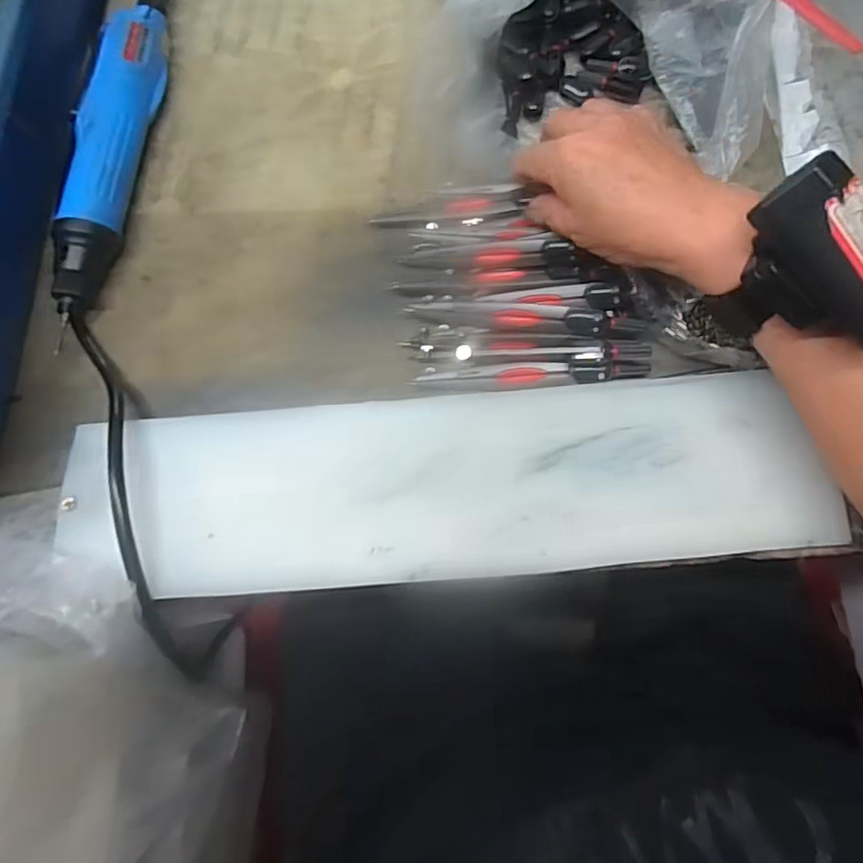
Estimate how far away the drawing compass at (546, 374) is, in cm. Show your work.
Opposite edges: (415, 381), (651, 369)
True size across the line of sight ~ 12.8 cm
Size in pixels = sqrt((651 - 415)**2 + (381 - 369)**2) = 236 px
Focal length ~ 620 px
Depth = focal length * true size / size in pixels = 620 * 12.8 / 236 = 33.6 cm
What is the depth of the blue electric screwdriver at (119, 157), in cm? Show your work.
Opposite edges: (150, 5), (61, 312)
True size across the line of sight ~ 19.5 cm
Size in pixels = sqrt((150 - 61)**2 + (312 - 5)**2) = 320 px
Depth = focal length * true size / size in pixels = 620 * 19.5 / 320 = 37.8 cm
